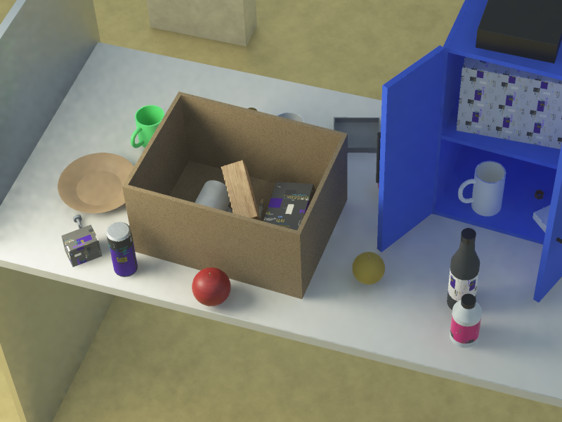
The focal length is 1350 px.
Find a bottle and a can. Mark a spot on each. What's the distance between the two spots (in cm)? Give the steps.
Bottle: at (466, 321), depth ≈ 275.5 cm
Can: at (121, 249), depth ≈ 289.5 cm
Difference across the image ≈ 73.3 cm
Depth difference = 289.5 - 275.5 = 14.0 cm
Distance = √(difference across the image² + depth difference²) = √(73.3² + 14.0²) = 74.6 cm
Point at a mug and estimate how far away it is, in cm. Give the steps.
Location: (146, 124)
Edge pixels: (131, 145), (155, 105)
Apparent span = √((155 - 131)² + (145 - 105)²) = 47 px
Physical span ≈ 11.6 cm
Depth = focal length × physical span / apparent span = 1350 × 11.6 / 47 = 333.2 cm
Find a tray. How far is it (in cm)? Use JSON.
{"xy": [359, 133], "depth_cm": 322.6}
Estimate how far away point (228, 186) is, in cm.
298.4
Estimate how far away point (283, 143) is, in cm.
301.6
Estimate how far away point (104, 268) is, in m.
2.992
